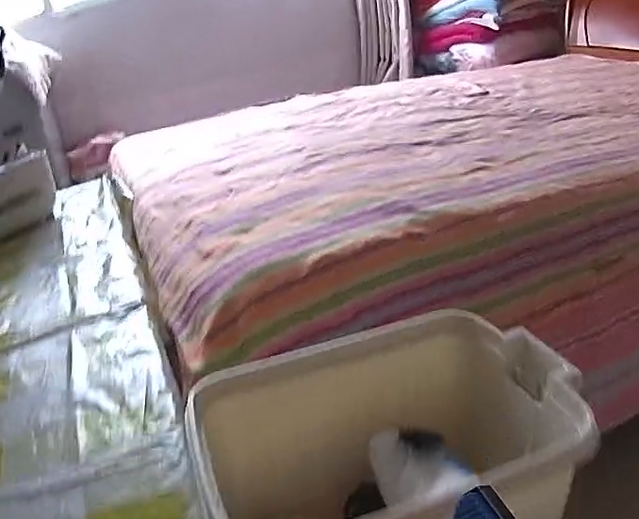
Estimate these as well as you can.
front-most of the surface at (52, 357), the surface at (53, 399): the surface at (53, 399)
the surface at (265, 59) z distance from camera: 2.87 m
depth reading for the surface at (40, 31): 2.40 m
